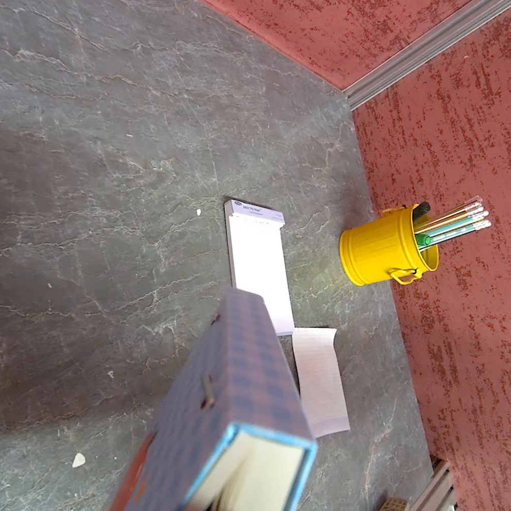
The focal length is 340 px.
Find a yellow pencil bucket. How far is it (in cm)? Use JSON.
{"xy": [379, 246], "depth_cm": 51.2}
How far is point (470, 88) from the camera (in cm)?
61.9
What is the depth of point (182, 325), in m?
0.329
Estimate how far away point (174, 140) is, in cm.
37.3
